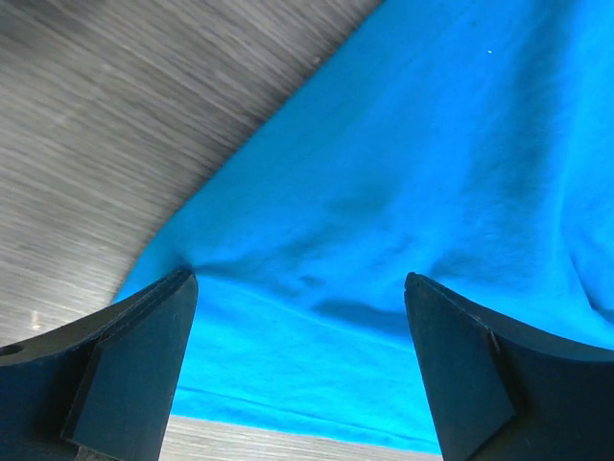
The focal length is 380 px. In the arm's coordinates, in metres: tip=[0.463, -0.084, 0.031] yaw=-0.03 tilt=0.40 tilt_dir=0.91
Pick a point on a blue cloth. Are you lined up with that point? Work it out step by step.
Blue cloth: pixel (442, 153)
Going straight down, the gripper lands at: (291, 258)
Gap right in the image ~ 0.062 m
Gap up in the image ~ 0.043 m
Image right, in the arm's axes = (cos(yaw), sin(yaw)) = (cos(-0.03), sin(-0.03)) = (1.000, -0.030)
Image up, in the arm's axes = (-sin(yaw), cos(yaw)) = (0.030, 1.000)
Move = gap right * image right + gap up * image up = 0.062 * (1.000, -0.030) + 0.043 * (0.030, 1.000) = (0.063, 0.041) m
Goal = tip + move = (0.463, -0.084) + (0.063, 0.041) = (0.526, -0.043) m
Distance to move = sqrt(0.063**2 + 0.041**2) = 0.075 m
Lined up (within 0.02 m)? 0.075 >= 0.02, so no
